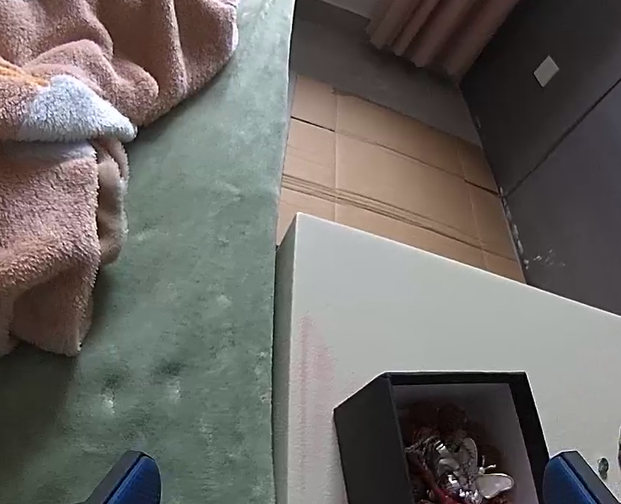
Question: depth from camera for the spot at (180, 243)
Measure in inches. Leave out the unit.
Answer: 10.8

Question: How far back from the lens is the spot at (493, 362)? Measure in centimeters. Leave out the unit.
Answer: 31.5

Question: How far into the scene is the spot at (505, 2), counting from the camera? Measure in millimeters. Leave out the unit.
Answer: 1341

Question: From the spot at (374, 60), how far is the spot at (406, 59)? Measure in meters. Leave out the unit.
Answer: 0.198

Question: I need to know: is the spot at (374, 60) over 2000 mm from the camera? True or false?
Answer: false

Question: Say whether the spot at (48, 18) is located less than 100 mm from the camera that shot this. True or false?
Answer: false

